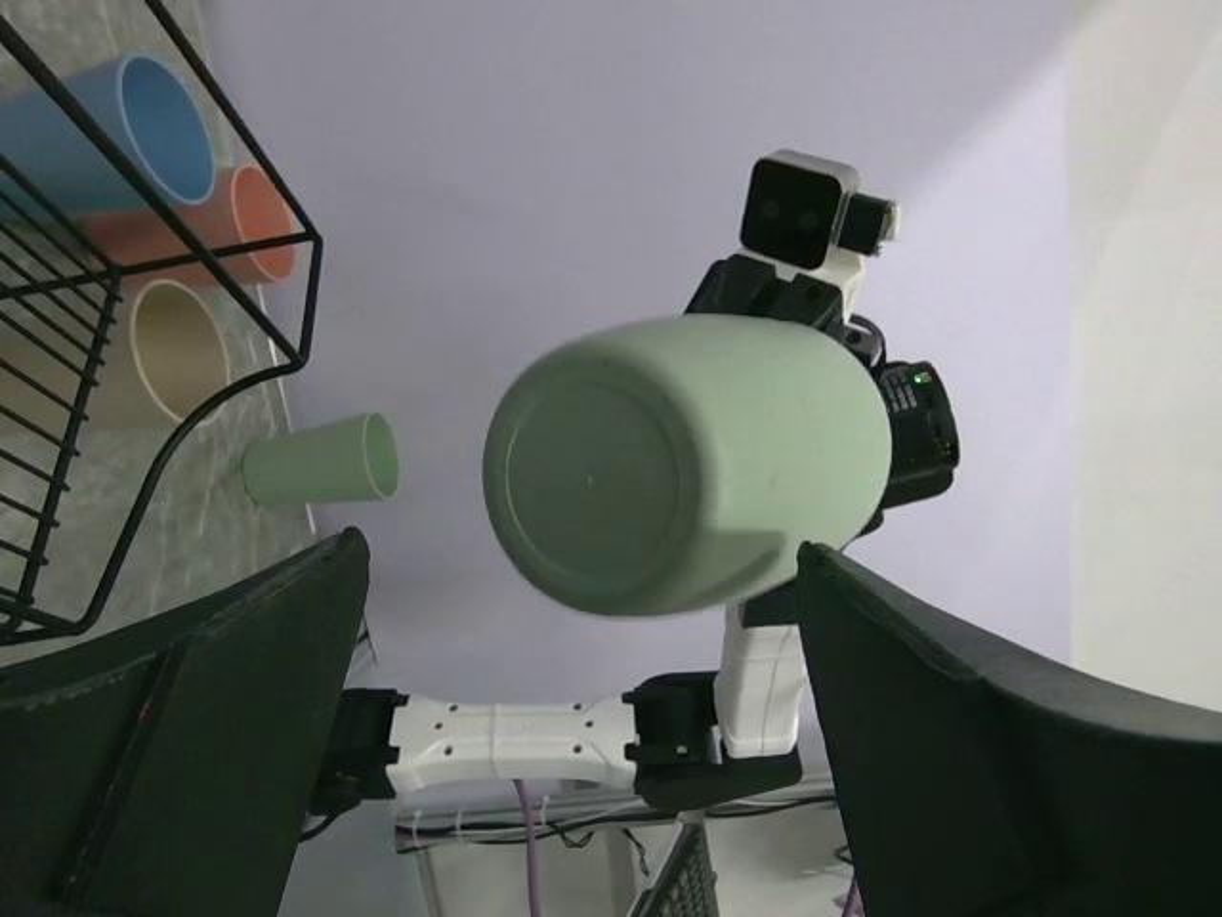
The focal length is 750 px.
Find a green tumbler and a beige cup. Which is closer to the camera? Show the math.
Green tumbler: pixel (346, 459), depth ≈ 68.5 cm
Beige cup: pixel (167, 362), depth ≈ 47.8 cm
Compare the depths: 47.8 < 68.5
Closer to the camera: beige cup
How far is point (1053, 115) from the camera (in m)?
0.792
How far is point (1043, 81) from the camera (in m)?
0.784
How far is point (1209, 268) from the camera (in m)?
0.841
